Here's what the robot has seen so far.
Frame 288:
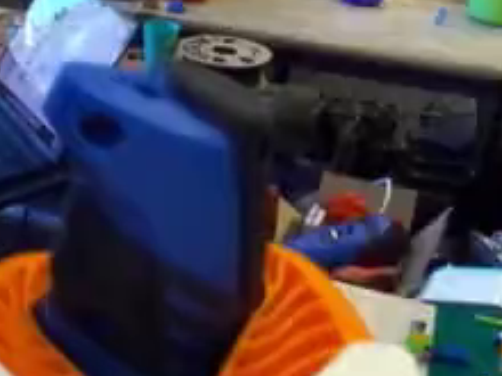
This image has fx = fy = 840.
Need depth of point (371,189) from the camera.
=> about 4.3 feet
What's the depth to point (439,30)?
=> about 7.9 feet
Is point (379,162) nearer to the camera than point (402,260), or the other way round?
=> point (402,260)
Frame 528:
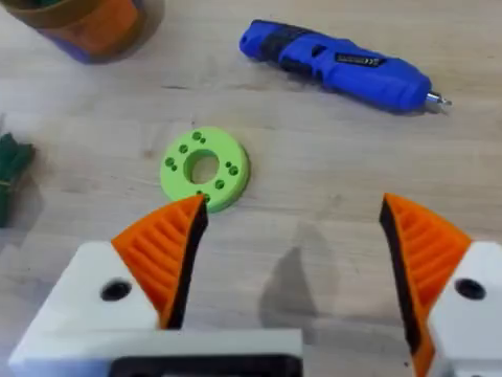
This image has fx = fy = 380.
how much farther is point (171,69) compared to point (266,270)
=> about 0.2 feet
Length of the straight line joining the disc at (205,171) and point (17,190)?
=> about 0.6 feet
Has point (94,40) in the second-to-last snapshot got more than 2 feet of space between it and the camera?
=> yes
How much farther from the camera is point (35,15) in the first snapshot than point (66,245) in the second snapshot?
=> 3.1 feet
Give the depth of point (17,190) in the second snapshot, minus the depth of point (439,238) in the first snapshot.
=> -2.5 feet
